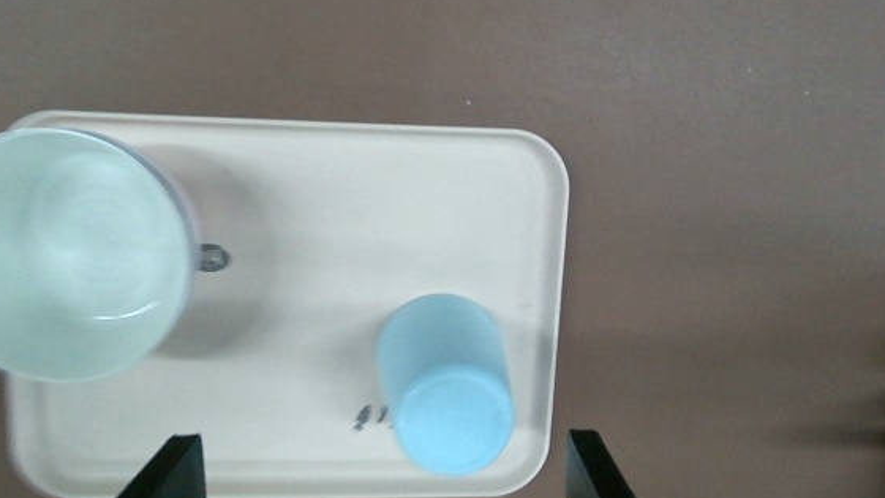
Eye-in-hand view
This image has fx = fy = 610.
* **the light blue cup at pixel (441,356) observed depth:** 29.0 centimeters
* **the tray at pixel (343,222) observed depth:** 34.2 centimeters
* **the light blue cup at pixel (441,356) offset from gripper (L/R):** 1.7 centimeters right
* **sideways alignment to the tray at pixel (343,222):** 3.6 centimeters left
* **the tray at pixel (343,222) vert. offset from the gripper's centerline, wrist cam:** 4.1 centimeters up
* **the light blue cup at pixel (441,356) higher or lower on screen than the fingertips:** higher
